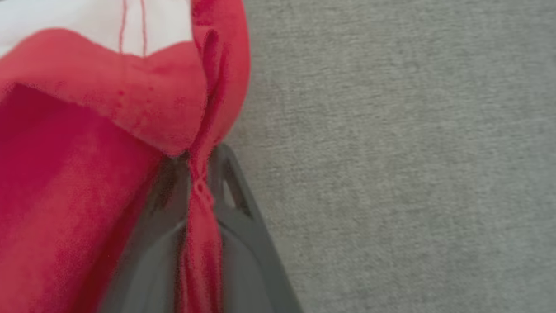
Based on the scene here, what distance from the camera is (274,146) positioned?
13.0 centimetres

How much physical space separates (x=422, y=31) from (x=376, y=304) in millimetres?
92

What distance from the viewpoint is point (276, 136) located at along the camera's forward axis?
130 mm

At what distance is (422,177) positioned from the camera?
0.449ft

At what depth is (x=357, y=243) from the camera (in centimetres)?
13.0

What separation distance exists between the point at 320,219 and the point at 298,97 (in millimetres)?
40

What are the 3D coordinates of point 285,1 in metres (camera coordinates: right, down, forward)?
(0.002, -0.054, 0.140)

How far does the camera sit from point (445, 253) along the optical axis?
0.134m

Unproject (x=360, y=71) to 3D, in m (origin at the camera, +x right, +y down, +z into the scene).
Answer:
(0.027, -0.029, 0.140)

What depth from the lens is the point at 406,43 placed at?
145 millimetres

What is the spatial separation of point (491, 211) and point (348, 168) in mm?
48

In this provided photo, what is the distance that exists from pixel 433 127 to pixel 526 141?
32 mm

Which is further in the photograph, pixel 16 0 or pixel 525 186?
pixel 525 186

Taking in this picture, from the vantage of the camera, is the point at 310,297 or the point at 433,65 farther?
the point at 433,65

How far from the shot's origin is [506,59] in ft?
0.493

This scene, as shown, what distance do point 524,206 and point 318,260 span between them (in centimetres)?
7.0

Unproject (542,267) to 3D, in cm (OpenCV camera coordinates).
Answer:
(8.3, 3.5, 14.0)

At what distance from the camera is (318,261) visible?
0.415 ft

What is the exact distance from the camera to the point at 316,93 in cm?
13.5

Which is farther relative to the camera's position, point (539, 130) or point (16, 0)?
point (539, 130)

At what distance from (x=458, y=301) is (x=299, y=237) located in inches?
2.06
